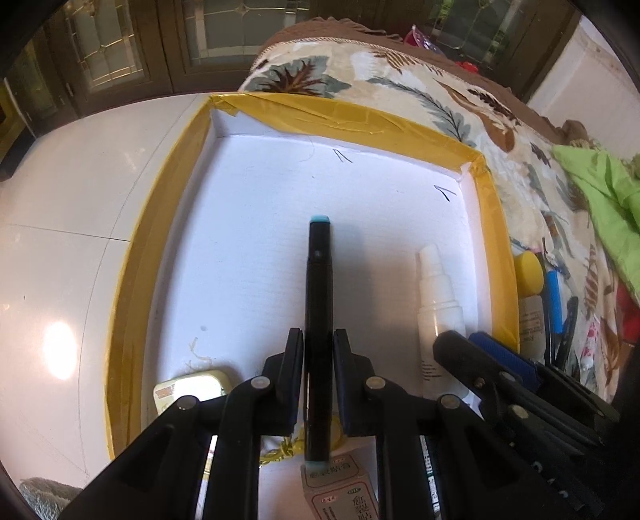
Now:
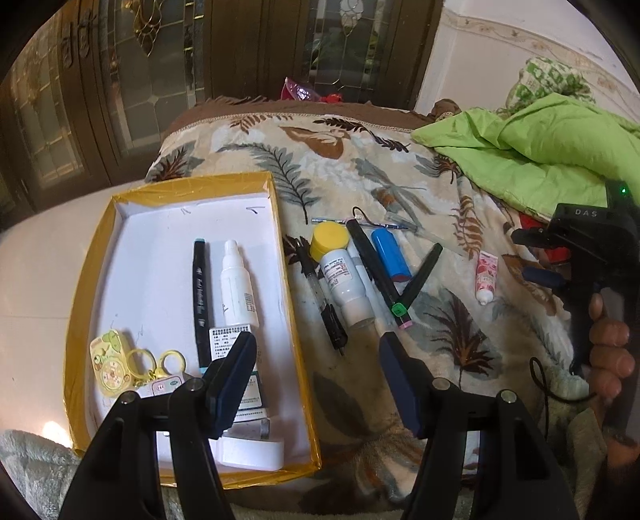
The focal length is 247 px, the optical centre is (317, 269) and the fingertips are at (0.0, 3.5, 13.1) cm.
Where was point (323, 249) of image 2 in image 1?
[525, 291]
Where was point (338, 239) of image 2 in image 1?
[538, 281]
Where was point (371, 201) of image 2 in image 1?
[546, 229]
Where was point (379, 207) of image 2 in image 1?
[550, 239]
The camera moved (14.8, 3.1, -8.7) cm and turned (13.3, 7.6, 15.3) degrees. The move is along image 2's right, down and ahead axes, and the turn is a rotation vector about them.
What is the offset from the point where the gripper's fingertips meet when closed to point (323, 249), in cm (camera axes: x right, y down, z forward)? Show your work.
In image 1: (525, 291)
Lens distortion: too large to triangulate
Depth by eye ≈ 25.4 cm
Right of the camera = (x − centre x) × depth / focal length = (323 − 317) × 25.4 / 247 = 0.6 cm
Down from the camera = (y − centre y) × depth / focal length = (249 − 269) × 25.4 / 247 = -2.1 cm
Offset = (right, down, depth) − fingertips = (0.6, -2.1, 25.4) − (0.0, 3.5, 13.1) = (0.6, -5.6, 12.3) cm
Between the fingers? no
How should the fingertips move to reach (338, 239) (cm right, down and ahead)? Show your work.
In image 1: (538, 281)
Lens distortion: too large to triangulate
Depth by eye ≈ 26.0 cm
Right of the camera = (x − centre x) × depth / focal length = (338 − 317) × 26.0 / 247 = 2.2 cm
Down from the camera = (y − centre y) × depth / focal length = (239 − 269) × 26.0 / 247 = -3.2 cm
Offset = (right, down, depth) − fingertips = (2.2, -3.2, 26.0) − (0.0, 3.5, 13.1) = (2.2, -6.7, 12.9) cm
Between the fingers? no
